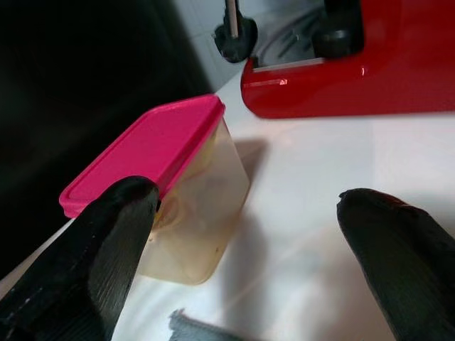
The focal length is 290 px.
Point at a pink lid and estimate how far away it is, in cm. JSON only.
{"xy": [155, 149], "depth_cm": 14.8}
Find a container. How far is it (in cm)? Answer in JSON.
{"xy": [179, 145], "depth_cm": 13.9}
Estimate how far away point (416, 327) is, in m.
0.066
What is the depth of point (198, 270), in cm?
14.6
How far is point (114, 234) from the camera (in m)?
0.068
